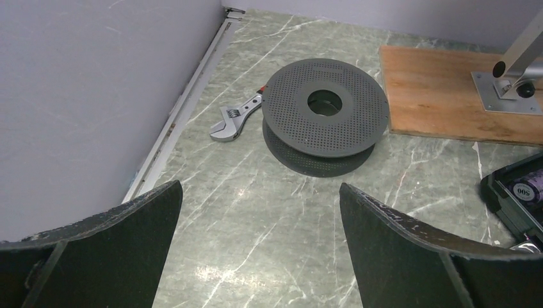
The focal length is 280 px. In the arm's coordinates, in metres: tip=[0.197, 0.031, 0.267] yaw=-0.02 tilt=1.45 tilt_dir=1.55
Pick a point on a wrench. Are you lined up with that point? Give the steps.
Wrench: pixel (235, 120)
Where the gripper would land if it went straight down: (260, 271)
Gap right in the image ≈ -0.051 m
Gap up in the image ≈ 0.242 m
Image right, in the arm's axes = (cos(yaw), sin(yaw)) = (cos(-0.02), sin(-0.02)) = (1.000, -0.020)
Image up, in the arm's axes = (-sin(yaw), cos(yaw)) = (0.020, 1.000)
Move = gap right × image right + gap up × image up = -0.051 × (1.000, -0.020) + 0.242 × (0.020, 1.000) = (-0.046, 0.243) m
Target = tip + move = (0.197, 0.031) + (-0.046, 0.243) = (0.151, 0.274) m
Distance to move = √((-0.046)² + 0.243²) = 0.247 m
Lined up (within 0.02 m)? 0.247 ≥ 0.02, so no
